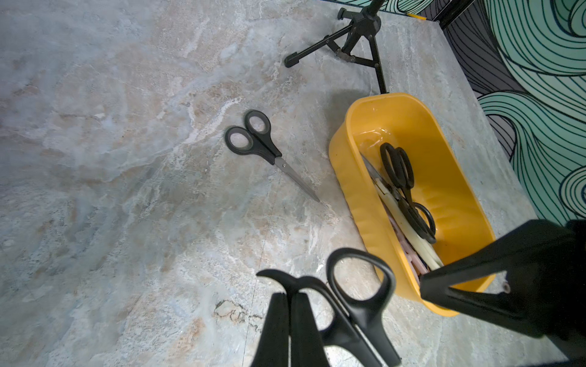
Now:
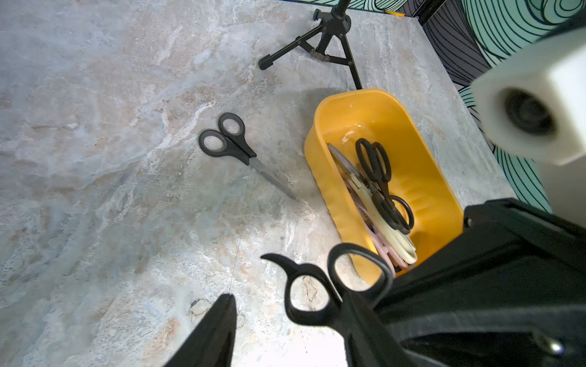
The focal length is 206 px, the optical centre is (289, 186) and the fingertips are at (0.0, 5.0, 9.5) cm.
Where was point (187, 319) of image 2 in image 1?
[212, 320]
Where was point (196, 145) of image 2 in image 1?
[222, 141]
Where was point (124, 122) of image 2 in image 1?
[151, 114]
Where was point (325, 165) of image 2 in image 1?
[354, 168]
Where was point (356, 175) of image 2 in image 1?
[381, 180]
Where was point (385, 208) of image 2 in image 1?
[413, 216]
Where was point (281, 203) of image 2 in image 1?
[305, 205]
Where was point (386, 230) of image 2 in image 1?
[414, 238]
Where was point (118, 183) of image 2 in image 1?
[145, 177]
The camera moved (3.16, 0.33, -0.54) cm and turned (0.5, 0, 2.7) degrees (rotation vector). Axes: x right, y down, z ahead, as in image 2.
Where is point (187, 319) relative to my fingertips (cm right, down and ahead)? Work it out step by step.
Match in image 1: (212, 320)
Lens distortion: small
Corrected for the turn = (212, 320) rotated by (-0.5, 0, -2.7) degrees = (218, 326)
Shift in x = 218 - 187 = 31 px
Pixels from centre = 218 - 289 = -71 px
Depth = (focal length · move right - pixels from centre · move ahead) / shift = (206 · 3.16 - (-71) · (-0.54)) / 31 = (650.96 - 38.34) / 31 = 612.62 / 31 = 19.8 cm
Right of the camera ≈ -9.8 cm
Down from the camera ≈ 11.9 cm
Offset = (right, down, depth) - fingertips = (-9.8, 11.9, 19.8) - (0.0, 5.0, 9.5) = (-9.8, 6.9, 10.3) cm
Between the fingers? no
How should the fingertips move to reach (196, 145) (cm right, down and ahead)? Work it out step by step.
Match in image 1: (222, 141)
Lens distortion: small
Corrected for the turn = (222, 141) rotated by (-0.5, 0, -2.7) degrees = (220, 146)
Shift in x = 220 - 196 = 24 px
Pixels from centre = 220 - 289 = -69 px
Depth = (focal length · move right - pixels from centre · move ahead) / shift = (206 · 3.16 - (-69) · (-0.54)) / 24 = (650.96 - 37.26) / 24 = 613.7 / 24 = 25.6 cm
Right of the camera ≈ -11.6 cm
Down from the camera ≈ -4.9 cm
Offset = (right, down, depth) - fingertips = (-11.6, -4.9, 25.6) - (0.0, 5.0, 9.5) = (-11.6, -9.9, 16.1) cm
Between the fingers? no
